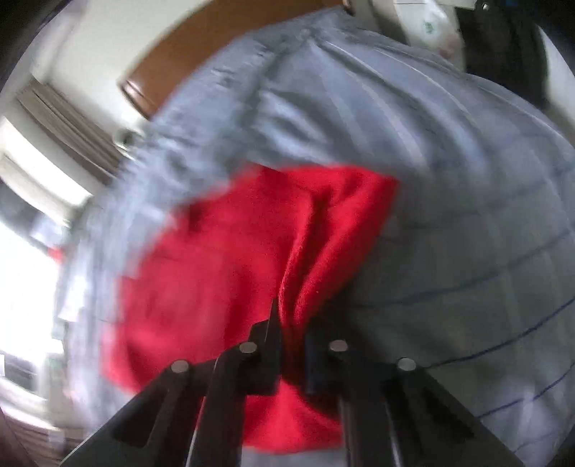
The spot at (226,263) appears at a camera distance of 21 cm.
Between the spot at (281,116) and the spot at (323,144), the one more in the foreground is the spot at (323,144).
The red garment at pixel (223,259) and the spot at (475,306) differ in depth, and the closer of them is the spot at (475,306).
